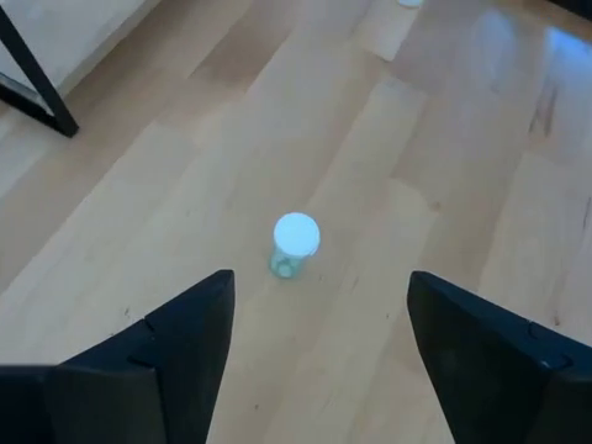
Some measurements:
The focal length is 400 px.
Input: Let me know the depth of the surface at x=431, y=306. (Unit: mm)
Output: ~91 millimeters.
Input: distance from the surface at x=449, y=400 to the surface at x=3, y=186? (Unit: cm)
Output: ~31.2 centimeters.
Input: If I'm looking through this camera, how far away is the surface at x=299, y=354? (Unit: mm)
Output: ~262 millimeters.
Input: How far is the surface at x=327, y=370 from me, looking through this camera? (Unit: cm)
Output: ~26.1 centimeters.
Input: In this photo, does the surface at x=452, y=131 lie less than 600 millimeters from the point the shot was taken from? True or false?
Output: True.
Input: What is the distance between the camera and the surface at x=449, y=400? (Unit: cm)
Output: ~8.5 centimeters.
